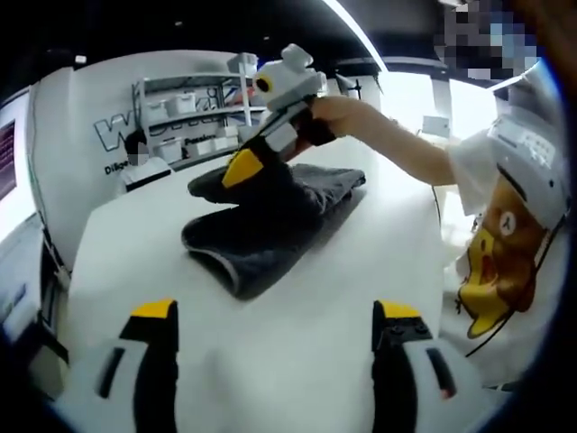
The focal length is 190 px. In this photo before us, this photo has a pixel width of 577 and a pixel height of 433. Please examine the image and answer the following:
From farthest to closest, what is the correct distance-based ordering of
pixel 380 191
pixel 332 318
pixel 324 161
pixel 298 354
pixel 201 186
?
pixel 324 161 > pixel 380 191 > pixel 201 186 > pixel 332 318 > pixel 298 354

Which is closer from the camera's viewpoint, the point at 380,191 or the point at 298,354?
the point at 298,354

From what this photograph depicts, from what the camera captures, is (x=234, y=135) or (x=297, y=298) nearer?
(x=297, y=298)

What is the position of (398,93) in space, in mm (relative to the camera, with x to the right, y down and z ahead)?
(3194, -3488, 3803)

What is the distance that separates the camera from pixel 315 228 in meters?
0.258

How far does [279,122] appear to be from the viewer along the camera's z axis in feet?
0.672

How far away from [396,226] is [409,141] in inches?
5.51

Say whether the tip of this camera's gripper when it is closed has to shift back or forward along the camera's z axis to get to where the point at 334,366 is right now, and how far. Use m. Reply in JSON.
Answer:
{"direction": "back", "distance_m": 0.020}

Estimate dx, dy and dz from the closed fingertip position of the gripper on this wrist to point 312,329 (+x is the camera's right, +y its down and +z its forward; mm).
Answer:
(25, 45, 14)

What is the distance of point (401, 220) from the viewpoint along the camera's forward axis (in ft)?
0.897

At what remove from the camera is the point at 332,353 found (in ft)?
0.381

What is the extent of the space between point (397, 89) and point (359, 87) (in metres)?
3.378

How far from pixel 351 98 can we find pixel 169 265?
35.8 centimetres

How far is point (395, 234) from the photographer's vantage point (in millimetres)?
242

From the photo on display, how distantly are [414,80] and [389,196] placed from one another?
19.056ft

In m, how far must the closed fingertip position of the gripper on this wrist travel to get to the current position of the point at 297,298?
0.058

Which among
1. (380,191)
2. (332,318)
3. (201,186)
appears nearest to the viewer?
(332,318)

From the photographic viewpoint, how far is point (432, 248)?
0.199 meters

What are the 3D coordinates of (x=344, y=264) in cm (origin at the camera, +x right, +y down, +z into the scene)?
(6.9, 5.5, 20.7)

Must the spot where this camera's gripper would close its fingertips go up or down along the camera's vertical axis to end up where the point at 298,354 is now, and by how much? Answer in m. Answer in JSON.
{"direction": "down", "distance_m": 0.057}

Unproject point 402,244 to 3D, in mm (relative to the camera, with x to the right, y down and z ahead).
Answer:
(160, 37, 221)

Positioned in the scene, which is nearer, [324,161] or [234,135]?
[324,161]

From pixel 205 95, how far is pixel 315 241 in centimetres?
323.1

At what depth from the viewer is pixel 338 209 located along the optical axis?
13.02 inches

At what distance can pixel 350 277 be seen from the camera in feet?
0.615

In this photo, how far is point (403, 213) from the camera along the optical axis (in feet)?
0.960

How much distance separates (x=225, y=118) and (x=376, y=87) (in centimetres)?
442.6
